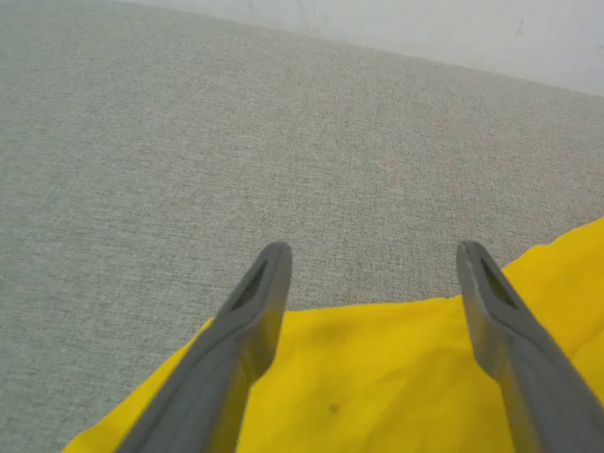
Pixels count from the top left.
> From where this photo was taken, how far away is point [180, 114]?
Approx. 0.259m
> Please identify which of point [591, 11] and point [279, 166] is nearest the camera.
Point [279, 166]
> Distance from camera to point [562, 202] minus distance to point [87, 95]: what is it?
Approx. -0.056m
